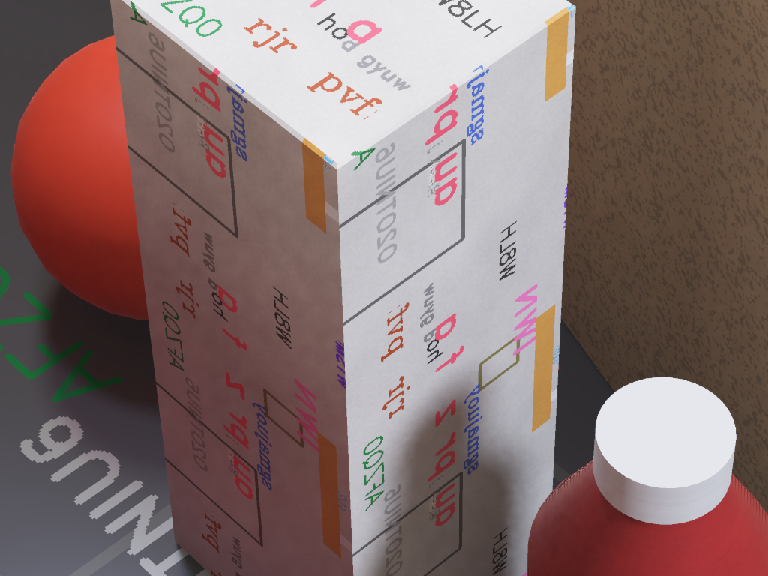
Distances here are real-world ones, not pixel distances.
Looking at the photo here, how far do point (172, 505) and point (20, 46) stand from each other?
0.201 metres

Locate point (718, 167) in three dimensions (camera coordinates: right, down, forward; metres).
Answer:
(0.080, -0.029, 0.692)

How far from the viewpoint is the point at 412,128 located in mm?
601

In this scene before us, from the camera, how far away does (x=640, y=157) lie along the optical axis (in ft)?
2.404

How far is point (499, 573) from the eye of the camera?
75.8 centimetres

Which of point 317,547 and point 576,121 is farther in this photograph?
point 576,121

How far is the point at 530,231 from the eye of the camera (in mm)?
663

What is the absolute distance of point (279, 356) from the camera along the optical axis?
66.2 centimetres

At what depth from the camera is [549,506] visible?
0.653m

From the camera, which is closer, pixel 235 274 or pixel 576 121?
pixel 235 274

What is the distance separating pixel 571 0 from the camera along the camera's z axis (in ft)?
2.418

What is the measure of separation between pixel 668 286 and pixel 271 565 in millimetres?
125

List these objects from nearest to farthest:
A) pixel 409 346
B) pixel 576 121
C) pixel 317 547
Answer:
pixel 409 346, pixel 317 547, pixel 576 121

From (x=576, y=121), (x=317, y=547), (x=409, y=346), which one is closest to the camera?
(x=409, y=346)

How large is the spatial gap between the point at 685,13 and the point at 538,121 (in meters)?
0.061

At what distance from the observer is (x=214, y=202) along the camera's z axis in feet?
2.110

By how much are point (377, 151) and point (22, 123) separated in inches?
9.16

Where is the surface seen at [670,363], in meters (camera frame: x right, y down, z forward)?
(0.076, 0.020, 0.765)

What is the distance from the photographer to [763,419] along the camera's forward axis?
2.369 ft

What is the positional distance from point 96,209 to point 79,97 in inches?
1.27

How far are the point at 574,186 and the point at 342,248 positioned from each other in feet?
0.603

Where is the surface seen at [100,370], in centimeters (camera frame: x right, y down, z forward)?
(-8.0, 2.3, 82.0)

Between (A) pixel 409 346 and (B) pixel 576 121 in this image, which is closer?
(A) pixel 409 346
